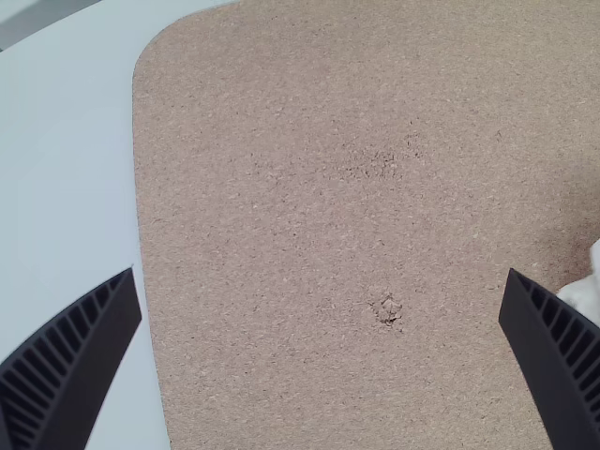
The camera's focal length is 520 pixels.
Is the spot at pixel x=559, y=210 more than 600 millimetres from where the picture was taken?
No.
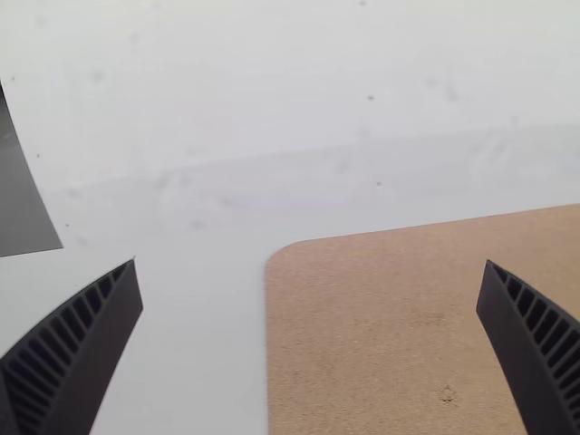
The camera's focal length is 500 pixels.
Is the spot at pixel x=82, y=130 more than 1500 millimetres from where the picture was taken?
No.
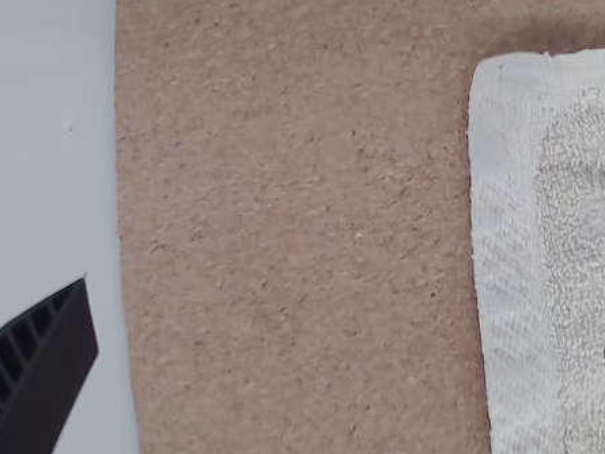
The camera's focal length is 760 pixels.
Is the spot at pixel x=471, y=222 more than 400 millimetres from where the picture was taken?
No.
